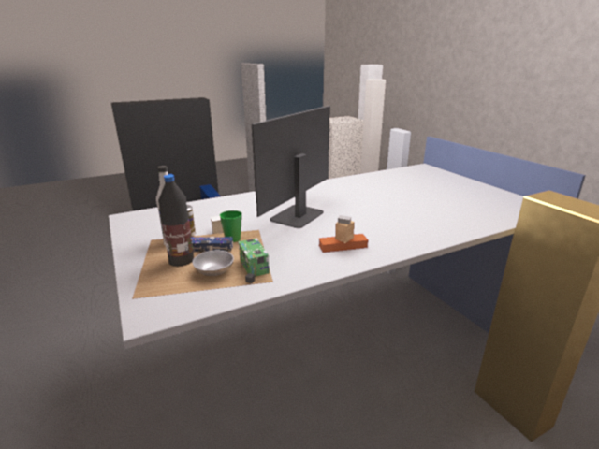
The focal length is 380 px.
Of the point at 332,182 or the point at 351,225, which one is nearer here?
the point at 351,225

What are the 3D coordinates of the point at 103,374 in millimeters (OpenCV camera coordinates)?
(-1031, 790, 2010)

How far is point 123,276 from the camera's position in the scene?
126.0cm

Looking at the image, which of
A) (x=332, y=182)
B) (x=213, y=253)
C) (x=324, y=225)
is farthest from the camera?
(x=332, y=182)

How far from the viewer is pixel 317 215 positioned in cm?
169.1

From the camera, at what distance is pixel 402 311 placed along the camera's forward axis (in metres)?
2.487

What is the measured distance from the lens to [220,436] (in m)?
1.684

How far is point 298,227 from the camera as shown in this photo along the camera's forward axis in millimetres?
1587

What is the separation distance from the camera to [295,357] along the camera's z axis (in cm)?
211.3

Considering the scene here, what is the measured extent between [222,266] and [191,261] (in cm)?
11.7

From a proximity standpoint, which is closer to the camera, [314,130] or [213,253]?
[213,253]

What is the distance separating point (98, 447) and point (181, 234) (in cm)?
110.1

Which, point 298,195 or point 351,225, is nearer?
point 351,225

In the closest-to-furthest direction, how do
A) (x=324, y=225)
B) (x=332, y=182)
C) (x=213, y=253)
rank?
(x=213, y=253) < (x=324, y=225) < (x=332, y=182)

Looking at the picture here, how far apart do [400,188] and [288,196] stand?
739mm

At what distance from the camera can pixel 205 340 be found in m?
2.240

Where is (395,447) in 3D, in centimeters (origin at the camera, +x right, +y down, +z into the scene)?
(41.0, 95.3, 163.2)

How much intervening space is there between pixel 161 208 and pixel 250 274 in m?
0.358

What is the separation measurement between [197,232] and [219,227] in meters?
0.099

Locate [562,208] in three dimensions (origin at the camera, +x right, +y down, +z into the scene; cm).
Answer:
(93.3, -5.8, 135.3)

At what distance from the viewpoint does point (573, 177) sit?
5.570 feet

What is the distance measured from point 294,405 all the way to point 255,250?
970 mm

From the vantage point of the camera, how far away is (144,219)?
1688 mm
